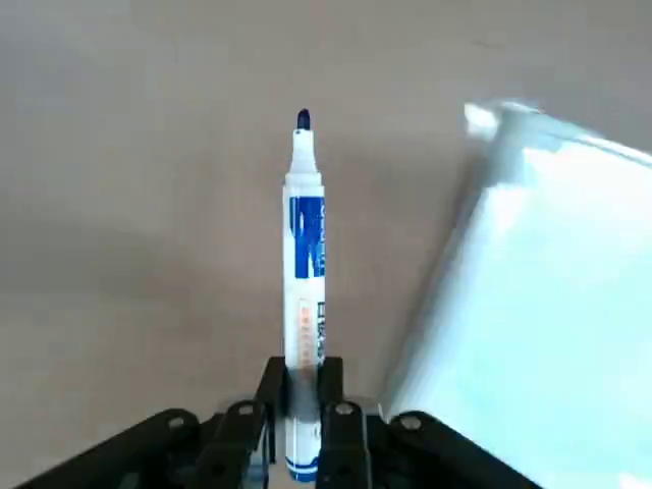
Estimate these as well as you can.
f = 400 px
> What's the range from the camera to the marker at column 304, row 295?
138 millimeters
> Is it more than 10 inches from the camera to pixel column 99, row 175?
no
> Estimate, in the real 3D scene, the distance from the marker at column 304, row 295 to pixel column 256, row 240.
104 millimeters
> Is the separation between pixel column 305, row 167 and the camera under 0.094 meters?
no
